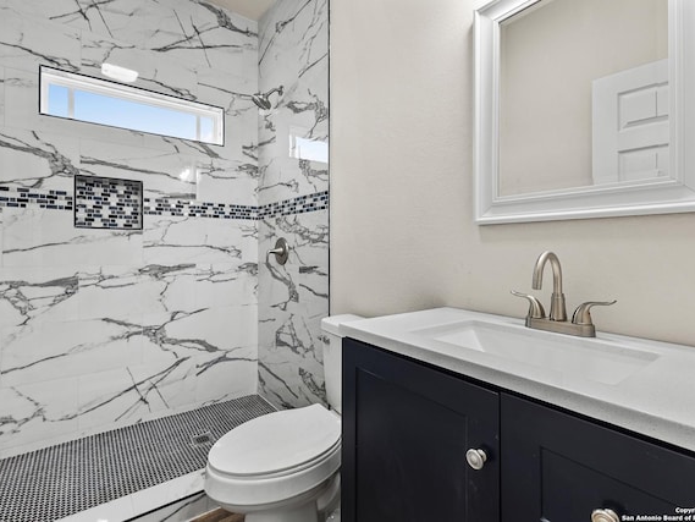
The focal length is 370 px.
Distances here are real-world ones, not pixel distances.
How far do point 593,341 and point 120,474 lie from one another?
6.56ft

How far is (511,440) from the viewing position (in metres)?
0.64

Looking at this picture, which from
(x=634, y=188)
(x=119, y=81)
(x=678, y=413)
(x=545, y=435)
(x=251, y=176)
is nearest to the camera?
(x=678, y=413)

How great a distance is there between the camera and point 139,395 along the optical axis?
2.20 meters

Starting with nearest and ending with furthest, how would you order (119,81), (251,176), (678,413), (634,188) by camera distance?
(678,413), (634,188), (119,81), (251,176)

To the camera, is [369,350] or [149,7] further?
[149,7]

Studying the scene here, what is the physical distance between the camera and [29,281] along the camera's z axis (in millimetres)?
1876

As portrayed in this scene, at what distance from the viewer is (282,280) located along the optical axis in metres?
2.36

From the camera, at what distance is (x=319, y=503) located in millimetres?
1410

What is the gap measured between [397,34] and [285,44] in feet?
3.49

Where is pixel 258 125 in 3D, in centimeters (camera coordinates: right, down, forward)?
(-64, -97, 262)

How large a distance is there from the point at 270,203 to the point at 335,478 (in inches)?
67.0

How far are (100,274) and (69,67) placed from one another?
3.76 feet

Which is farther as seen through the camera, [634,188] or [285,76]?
[285,76]

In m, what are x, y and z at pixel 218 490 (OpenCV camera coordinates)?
(-0.41, 0.72, 1.15)

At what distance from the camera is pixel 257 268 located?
2644mm

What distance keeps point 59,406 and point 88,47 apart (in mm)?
2001

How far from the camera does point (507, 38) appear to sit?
120 cm

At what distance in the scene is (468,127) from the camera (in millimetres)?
1306

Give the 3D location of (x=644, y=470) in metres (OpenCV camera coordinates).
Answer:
(0.39, 0.27, 0.50)

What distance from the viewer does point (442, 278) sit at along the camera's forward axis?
1.39 metres

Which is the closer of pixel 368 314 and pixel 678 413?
pixel 678 413

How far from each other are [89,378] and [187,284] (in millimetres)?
740
